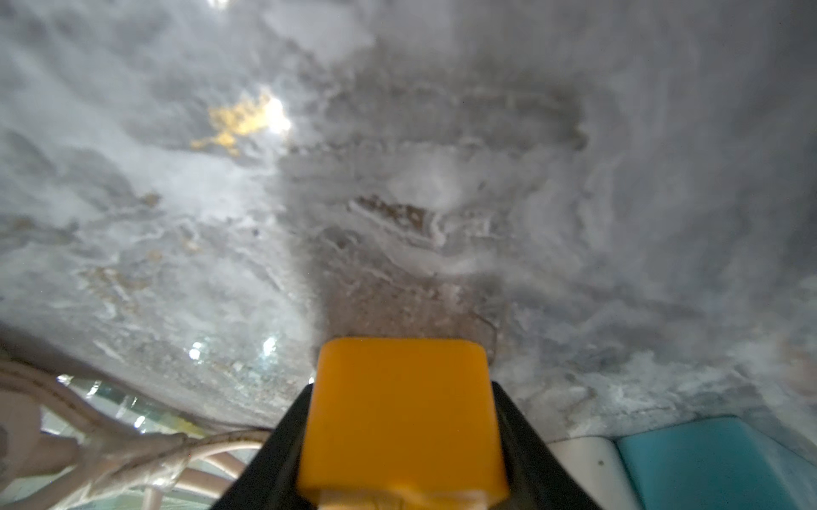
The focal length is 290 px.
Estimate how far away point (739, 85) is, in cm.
3.7
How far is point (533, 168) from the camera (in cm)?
4.5
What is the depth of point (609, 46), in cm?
3.5
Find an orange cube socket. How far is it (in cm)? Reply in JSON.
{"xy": [401, 440], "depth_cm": 6.4}
